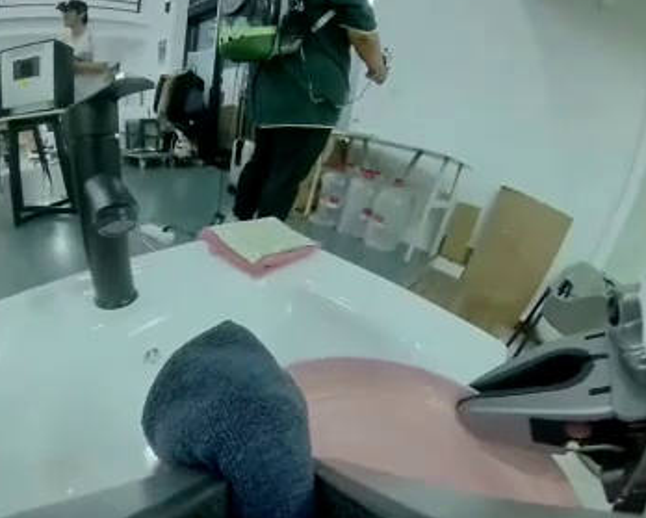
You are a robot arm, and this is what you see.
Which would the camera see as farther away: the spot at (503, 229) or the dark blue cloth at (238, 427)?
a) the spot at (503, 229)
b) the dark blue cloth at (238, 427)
a) the spot at (503, 229)

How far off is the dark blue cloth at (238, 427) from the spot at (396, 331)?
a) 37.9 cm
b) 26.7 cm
b) 26.7 cm

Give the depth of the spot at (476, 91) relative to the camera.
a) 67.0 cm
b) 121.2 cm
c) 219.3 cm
c) 219.3 cm

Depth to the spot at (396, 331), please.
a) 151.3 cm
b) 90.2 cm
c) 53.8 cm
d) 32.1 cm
d) 32.1 cm

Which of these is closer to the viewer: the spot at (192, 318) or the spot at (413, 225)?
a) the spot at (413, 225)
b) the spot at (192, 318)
b) the spot at (192, 318)

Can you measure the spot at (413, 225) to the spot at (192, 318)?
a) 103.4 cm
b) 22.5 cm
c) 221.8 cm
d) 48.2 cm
c) 221.8 cm

